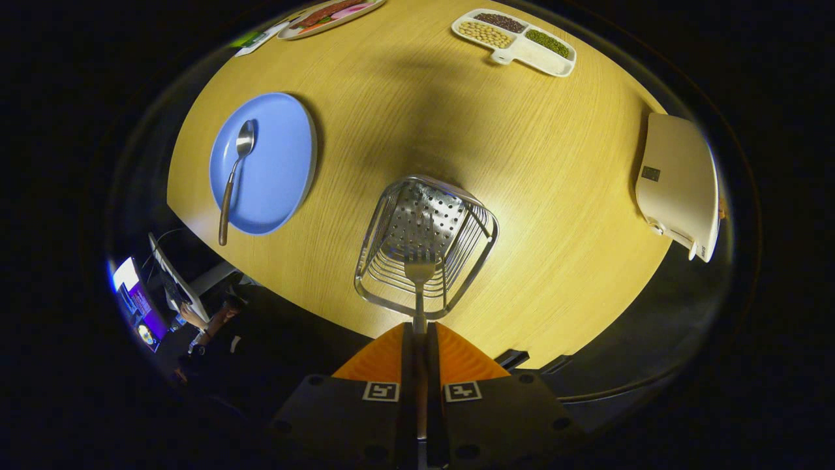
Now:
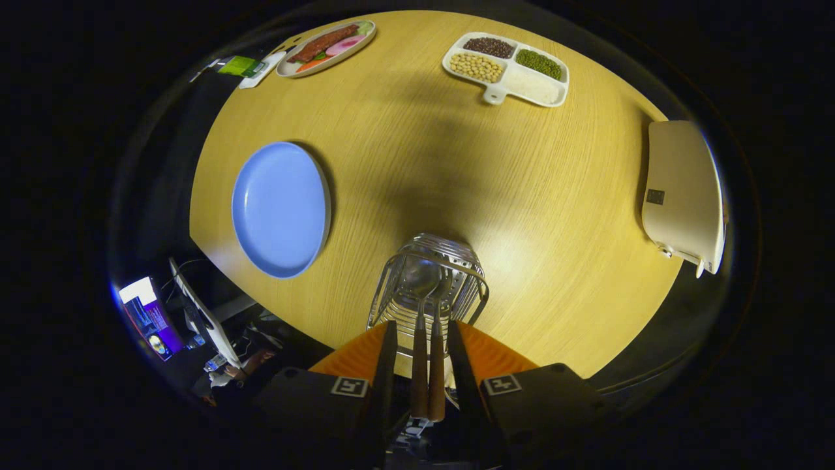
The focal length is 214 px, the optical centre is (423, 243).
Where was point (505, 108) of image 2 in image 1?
[511, 71]
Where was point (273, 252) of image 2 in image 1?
[249, 207]
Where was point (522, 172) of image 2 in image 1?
[522, 128]
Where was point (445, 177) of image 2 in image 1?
[442, 125]
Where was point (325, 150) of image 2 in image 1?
[315, 98]
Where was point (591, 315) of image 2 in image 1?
[581, 282]
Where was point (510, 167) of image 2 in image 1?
[511, 121]
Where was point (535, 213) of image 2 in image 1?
[533, 169]
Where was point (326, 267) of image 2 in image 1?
[307, 220]
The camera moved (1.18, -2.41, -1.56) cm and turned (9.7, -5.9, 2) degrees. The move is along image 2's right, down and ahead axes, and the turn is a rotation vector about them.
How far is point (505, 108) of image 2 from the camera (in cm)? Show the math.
In image 1: (511, 71)
Lens distortion: too large to triangulate
Estimated depth ~ 18.2 cm
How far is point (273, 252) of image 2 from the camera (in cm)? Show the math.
In image 1: (249, 207)
Lens distortion: too large to triangulate
Estimated depth ~ 27.5 cm
